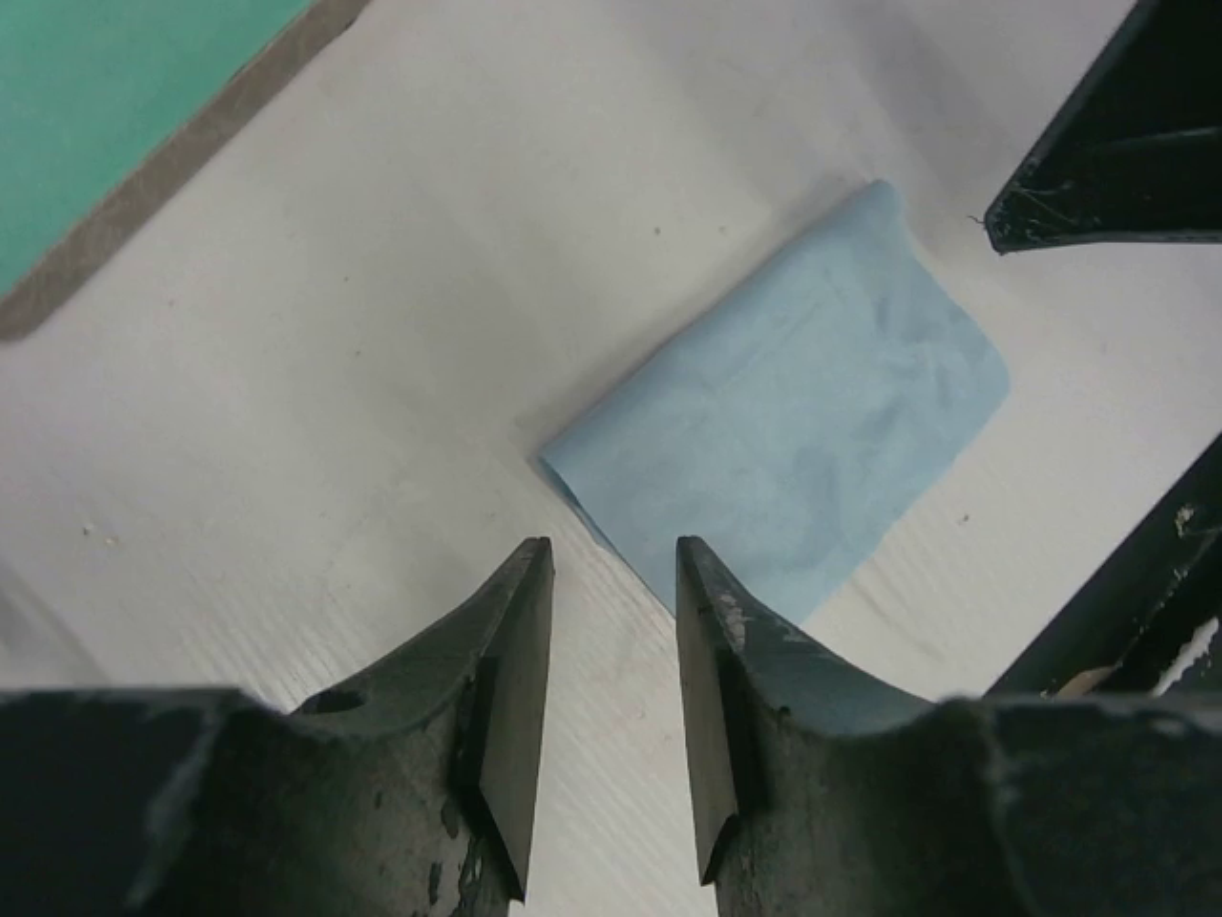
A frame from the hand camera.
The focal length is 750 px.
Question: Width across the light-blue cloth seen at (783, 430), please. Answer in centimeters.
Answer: About 8.4cm.

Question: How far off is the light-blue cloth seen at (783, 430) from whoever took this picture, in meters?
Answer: Roughly 0.220m.

